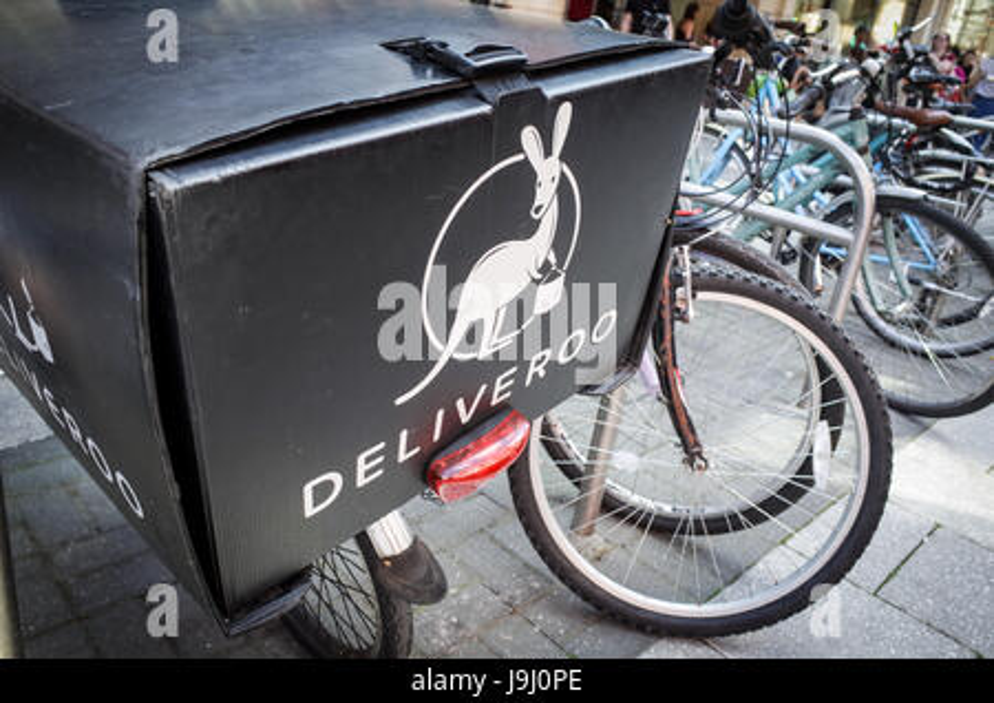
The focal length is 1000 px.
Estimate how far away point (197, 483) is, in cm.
90.6
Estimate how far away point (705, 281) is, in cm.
146.8
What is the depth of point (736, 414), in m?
2.173
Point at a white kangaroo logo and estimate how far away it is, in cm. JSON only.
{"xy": [511, 259], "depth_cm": 105.3}
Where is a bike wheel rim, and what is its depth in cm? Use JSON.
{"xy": [767, 593], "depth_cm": 153.0}
